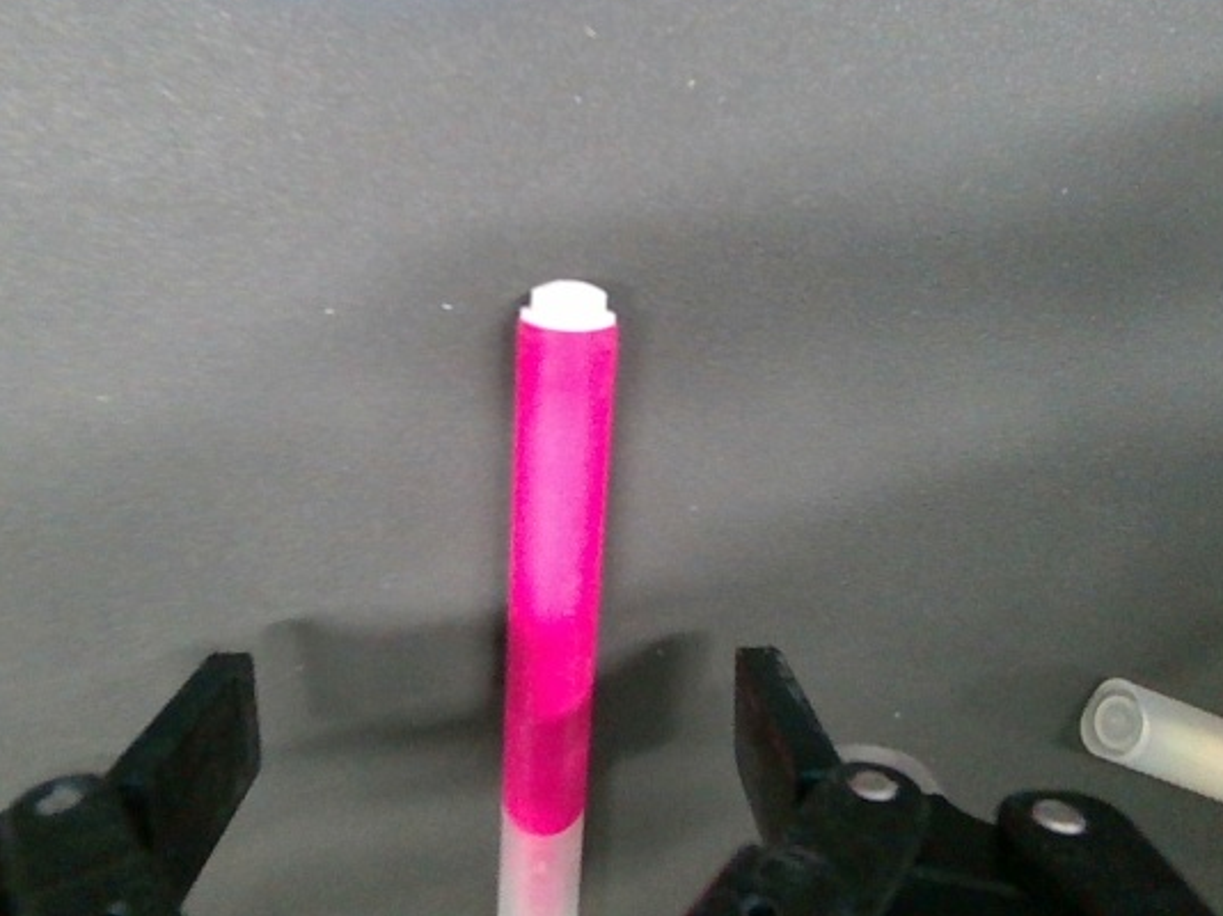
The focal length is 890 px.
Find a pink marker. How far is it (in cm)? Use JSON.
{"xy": [562, 553], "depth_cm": 14.7}
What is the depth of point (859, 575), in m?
0.160
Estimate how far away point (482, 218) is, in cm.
14.4
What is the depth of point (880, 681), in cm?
16.5
